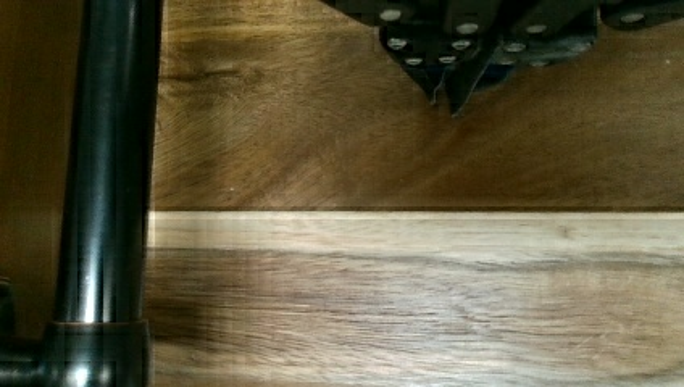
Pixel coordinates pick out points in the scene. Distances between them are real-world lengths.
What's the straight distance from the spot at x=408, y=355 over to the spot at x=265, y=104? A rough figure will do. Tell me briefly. Around 0.11 meters, point to point.
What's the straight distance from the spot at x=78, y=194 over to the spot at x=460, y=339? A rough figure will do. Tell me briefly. Around 0.13 meters, point to point.
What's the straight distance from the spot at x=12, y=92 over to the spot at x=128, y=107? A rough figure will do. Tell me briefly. Around 0.06 meters, point to point.
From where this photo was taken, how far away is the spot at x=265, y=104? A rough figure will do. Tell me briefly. About 0.20 meters from the camera.
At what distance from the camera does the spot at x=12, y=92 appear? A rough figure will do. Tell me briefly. 0.17 meters.
